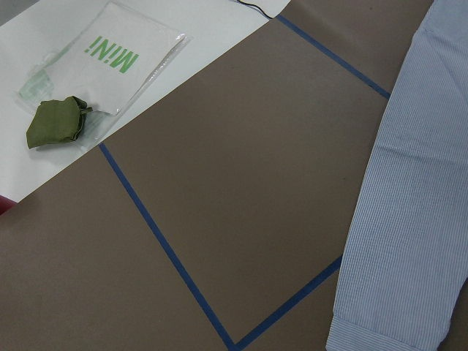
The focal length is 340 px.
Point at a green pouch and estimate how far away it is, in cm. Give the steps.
Location: (57, 122)
Edges: (30, 125), (85, 116)
Apparent span = sqrt((85 - 30)^2 + (125 - 116)^2) = 56 px
Actual span: about 12.6 cm
Depth = focal length * actual span / apparent span = 340 * 12.6 / 56 = 76.5 cm
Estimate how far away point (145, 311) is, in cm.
45.8
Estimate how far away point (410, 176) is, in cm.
46.1
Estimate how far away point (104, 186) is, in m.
0.554
